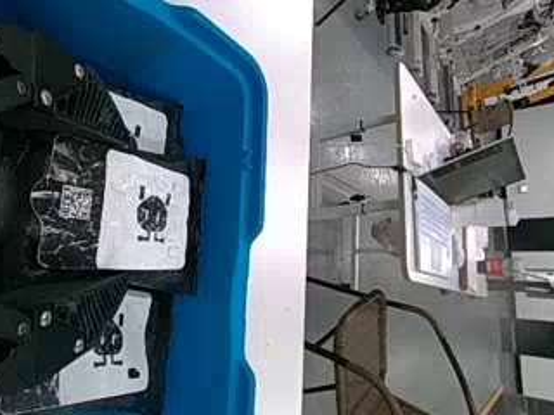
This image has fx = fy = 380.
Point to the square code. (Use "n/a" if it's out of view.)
x=78, y=203
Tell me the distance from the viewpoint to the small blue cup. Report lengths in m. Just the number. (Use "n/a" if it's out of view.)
n/a
